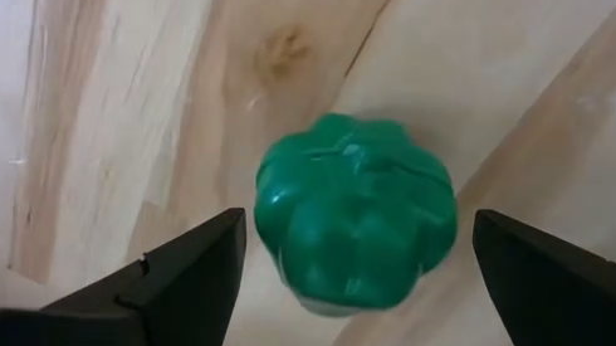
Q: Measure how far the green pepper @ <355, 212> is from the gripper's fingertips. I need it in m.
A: 0.016 m
